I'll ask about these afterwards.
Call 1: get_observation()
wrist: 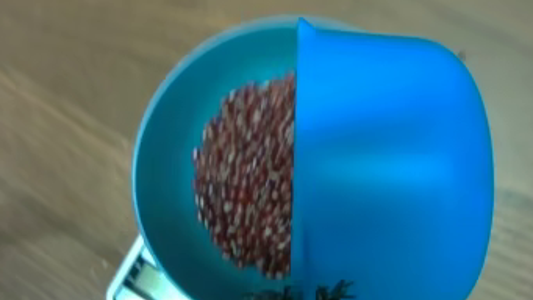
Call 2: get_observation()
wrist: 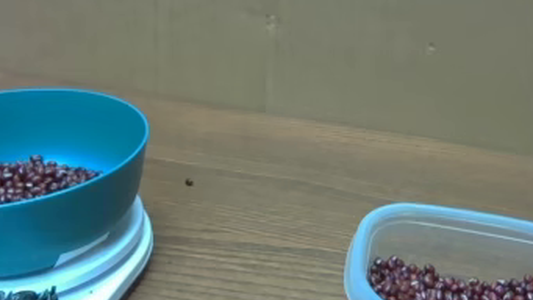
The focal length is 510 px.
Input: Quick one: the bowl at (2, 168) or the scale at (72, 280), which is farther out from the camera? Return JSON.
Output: {"answer": "bowl"}
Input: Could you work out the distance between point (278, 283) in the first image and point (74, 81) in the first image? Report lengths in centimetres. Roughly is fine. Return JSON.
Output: {"answer_cm": 23}
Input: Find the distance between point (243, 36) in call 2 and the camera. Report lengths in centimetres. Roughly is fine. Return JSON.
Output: {"answer_cm": 62}
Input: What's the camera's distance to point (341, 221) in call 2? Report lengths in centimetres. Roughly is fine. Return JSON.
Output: {"answer_cm": 45}
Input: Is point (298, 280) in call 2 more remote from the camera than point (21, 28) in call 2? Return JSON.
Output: {"answer": false}
